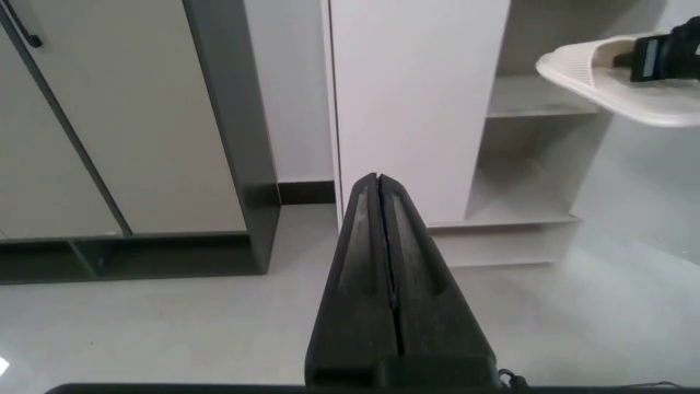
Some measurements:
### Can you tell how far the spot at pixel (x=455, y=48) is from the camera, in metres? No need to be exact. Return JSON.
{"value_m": 0.49}

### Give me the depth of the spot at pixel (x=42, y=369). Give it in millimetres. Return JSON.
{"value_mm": 623}

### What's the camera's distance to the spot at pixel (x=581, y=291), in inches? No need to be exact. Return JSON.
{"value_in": 28}

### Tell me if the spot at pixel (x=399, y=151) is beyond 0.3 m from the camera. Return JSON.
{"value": true}

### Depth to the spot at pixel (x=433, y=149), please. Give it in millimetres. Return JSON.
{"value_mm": 583}

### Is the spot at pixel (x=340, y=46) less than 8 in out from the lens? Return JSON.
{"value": false}

